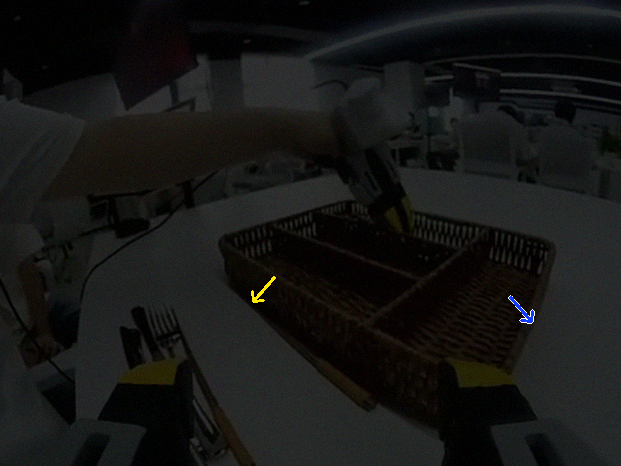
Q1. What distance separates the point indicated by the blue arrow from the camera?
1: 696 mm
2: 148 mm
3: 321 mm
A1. 2

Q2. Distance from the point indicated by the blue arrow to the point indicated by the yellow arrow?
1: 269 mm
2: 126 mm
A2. 1

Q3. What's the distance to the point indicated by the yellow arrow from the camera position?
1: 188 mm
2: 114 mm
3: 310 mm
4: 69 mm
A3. 3

